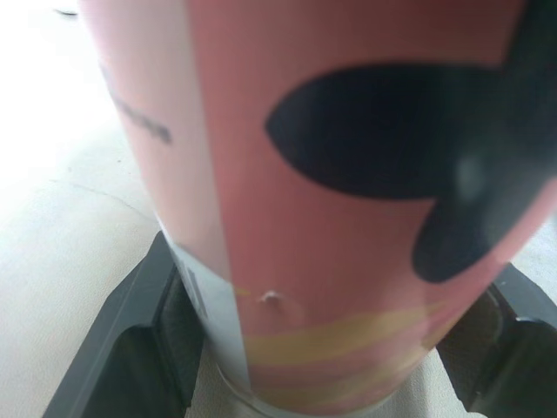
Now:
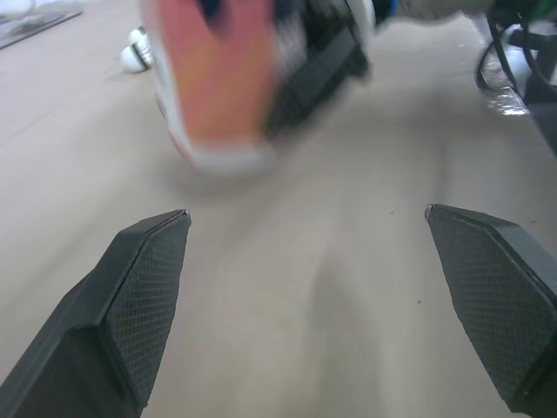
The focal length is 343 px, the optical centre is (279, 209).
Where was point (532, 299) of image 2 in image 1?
on the gripper
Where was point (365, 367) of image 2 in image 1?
out of view
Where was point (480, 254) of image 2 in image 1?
on the gripper
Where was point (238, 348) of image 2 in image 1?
out of view
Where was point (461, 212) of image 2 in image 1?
on the gripper
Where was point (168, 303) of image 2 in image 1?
on the gripper
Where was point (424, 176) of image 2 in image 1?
out of view
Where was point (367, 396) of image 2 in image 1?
out of view
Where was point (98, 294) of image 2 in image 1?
on the gripper
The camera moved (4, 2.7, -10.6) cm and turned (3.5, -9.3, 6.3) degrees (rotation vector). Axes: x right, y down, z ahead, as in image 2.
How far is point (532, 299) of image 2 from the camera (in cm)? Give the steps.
Match in image 1: it moves with the camera, so can't triangulate
Estimated depth ≈ 6.0 cm
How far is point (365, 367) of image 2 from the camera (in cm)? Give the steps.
Match in image 1: out of view, so can't triangulate
Estimated depth ≈ 12.5 cm
